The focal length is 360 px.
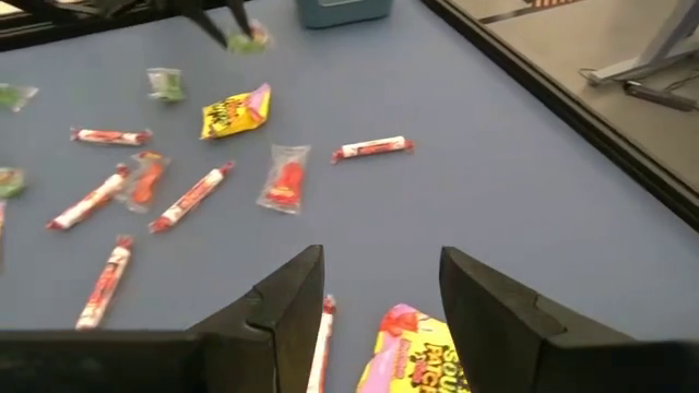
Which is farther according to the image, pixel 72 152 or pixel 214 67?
pixel 214 67

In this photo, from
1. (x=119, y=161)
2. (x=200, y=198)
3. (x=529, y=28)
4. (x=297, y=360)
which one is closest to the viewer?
(x=297, y=360)

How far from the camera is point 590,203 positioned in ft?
1.05

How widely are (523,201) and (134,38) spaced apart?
54.1cm

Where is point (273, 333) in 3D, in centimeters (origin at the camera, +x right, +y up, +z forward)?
(-1.3, -2.2, 5.8)

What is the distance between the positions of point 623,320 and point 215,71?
482mm

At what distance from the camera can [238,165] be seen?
1.146 ft

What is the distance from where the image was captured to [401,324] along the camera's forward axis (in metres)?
0.25

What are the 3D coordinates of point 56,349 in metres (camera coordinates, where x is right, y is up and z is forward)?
(-0.029, -0.015, 0.035)

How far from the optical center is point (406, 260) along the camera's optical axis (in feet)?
0.94

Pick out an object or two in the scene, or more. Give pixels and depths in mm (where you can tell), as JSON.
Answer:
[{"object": "stick", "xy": [322, 341]}, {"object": "yellow packet", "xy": [421, 355], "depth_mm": 234}]

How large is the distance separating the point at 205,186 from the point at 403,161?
0.19 metres

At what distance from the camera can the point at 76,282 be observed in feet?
0.91

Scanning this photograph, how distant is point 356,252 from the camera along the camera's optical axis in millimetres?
291

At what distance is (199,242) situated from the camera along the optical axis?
0.979ft

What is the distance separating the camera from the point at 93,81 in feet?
1.43

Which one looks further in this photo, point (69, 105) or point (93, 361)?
point (69, 105)

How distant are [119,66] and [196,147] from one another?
0.20 meters
